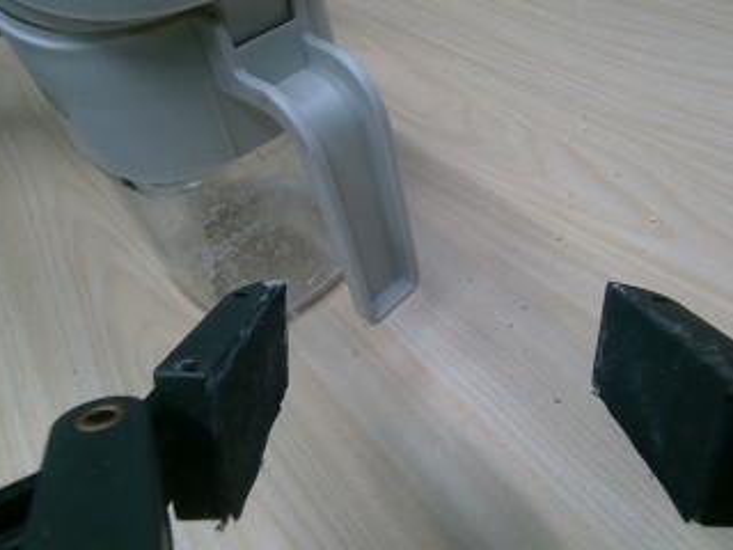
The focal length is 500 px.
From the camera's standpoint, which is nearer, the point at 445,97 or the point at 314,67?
the point at 314,67

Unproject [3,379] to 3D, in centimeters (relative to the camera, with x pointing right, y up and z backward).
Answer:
(-12.9, -3.7, -18.3)

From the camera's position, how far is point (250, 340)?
3.14 inches

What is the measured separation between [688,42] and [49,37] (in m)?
0.30

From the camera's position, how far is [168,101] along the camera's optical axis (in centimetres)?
11.3

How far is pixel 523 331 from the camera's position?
0.16m

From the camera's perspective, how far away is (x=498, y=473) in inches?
5.34

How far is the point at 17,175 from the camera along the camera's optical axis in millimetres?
271

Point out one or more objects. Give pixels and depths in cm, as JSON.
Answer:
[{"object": "grey side handle", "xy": [360, 195], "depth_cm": 12.1}]

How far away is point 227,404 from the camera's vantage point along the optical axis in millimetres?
71

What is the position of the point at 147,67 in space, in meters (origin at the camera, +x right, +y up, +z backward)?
(-0.046, 0.044, -0.107)

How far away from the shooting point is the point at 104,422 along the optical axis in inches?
2.49

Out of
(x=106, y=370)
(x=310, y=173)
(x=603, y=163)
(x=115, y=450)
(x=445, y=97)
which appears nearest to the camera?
(x=115, y=450)

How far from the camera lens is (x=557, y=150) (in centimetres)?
22.1

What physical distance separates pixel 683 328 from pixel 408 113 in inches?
8.12

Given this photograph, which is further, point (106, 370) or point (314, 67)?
point (106, 370)

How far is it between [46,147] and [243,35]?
238mm

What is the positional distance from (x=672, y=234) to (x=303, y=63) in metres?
0.15
